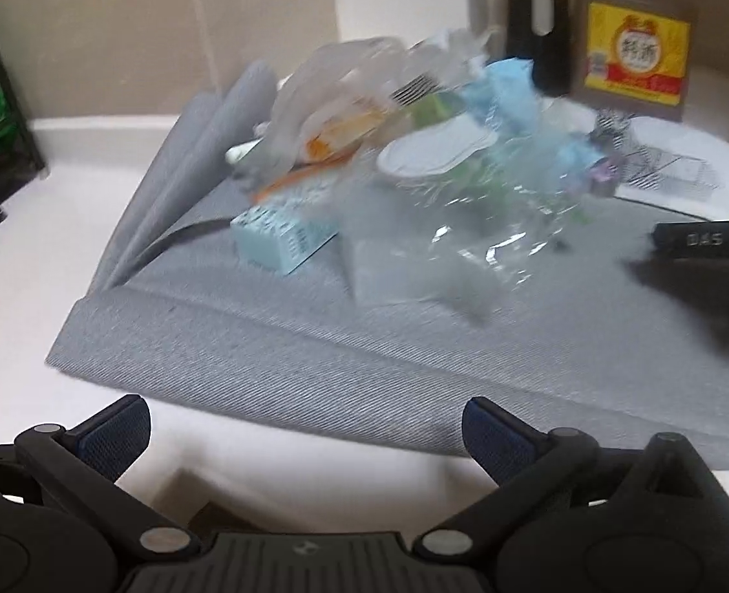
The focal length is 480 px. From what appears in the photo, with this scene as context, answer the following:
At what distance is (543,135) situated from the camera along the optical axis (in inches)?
11.97

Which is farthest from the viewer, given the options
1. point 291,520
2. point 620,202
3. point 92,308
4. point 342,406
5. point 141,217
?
point 620,202

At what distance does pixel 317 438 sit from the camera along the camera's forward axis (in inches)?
8.55

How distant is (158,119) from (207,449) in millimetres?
312

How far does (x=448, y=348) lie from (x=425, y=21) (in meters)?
0.399

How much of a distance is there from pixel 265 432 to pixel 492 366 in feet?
0.367

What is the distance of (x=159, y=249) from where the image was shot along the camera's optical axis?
298 millimetres

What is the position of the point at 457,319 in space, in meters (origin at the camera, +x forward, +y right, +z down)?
(0.248, 0.048, 0.012)

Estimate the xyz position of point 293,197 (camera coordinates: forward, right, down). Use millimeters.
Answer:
(307, -45, -64)

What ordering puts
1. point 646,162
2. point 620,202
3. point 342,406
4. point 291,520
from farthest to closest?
point 646,162, point 620,202, point 342,406, point 291,520

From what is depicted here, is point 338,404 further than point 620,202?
No

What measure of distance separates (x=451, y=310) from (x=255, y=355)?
10.4 centimetres

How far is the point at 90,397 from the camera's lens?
9.34 inches

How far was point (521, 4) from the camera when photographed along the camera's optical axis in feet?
1.454

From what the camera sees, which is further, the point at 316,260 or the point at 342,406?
the point at 316,260

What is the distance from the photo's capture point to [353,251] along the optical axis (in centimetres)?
28.6

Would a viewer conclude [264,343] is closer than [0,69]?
Yes

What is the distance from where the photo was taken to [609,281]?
266mm

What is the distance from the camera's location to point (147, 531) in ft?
0.198

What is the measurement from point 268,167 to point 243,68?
99 millimetres

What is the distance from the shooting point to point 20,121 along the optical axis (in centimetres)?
41.5

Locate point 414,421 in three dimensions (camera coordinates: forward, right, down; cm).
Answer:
(21.2, 2.3, 5.6)

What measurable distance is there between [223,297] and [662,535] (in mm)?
245
